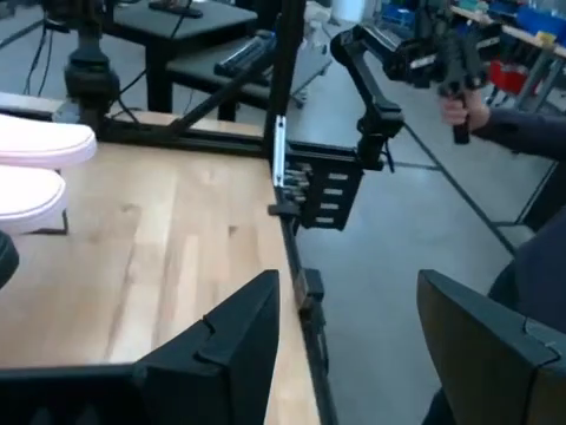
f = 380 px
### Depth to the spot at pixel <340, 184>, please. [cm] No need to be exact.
Close to 94 centimetres.

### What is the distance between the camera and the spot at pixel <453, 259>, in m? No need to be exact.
It's roughly 2.26 metres from the lens.

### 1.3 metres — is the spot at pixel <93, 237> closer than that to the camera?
Yes.

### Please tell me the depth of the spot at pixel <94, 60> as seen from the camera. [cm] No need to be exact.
Approximately 72 centimetres.

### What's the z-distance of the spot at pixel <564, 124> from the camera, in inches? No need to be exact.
27 inches from the camera.

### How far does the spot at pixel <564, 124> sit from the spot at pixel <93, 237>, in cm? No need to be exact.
I get 84 centimetres.

